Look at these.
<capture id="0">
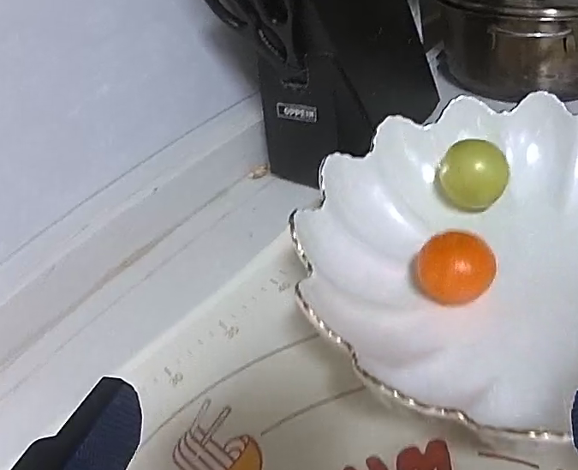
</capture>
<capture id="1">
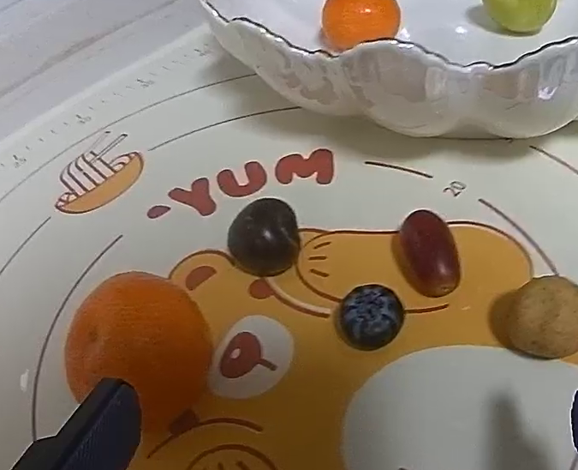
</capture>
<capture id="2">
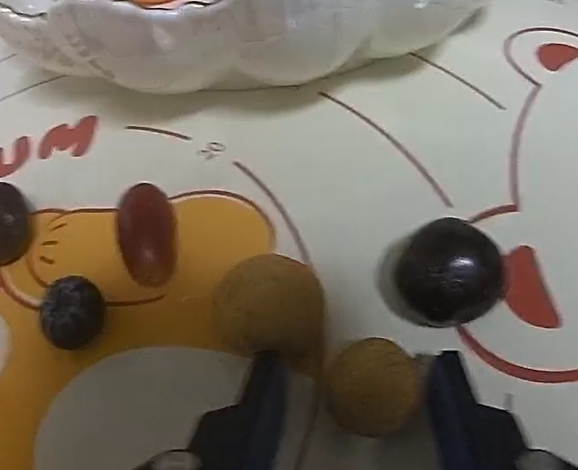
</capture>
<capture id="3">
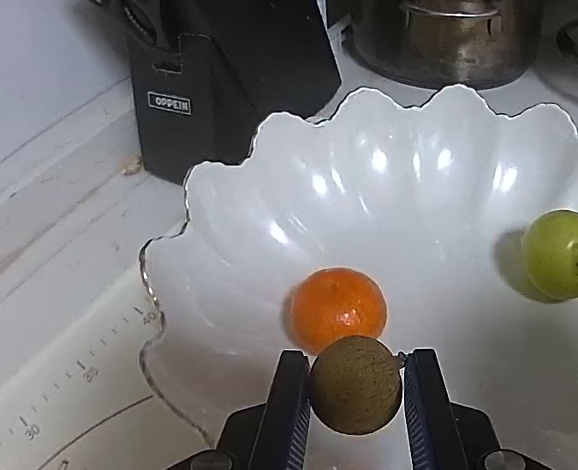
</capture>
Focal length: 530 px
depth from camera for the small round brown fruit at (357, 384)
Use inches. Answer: About 4.3 inches
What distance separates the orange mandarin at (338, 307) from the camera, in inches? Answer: About 9.6 inches
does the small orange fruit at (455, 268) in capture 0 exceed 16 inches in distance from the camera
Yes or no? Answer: No
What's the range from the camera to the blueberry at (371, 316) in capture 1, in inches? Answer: About 6.3 inches
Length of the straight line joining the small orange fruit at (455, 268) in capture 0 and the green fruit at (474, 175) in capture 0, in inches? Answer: About 3.6 inches
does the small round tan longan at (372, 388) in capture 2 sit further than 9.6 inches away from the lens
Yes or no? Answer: No
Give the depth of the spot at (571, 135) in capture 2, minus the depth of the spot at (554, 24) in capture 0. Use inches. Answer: -9.9 inches
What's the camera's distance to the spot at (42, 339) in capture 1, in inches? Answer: About 7.6 inches
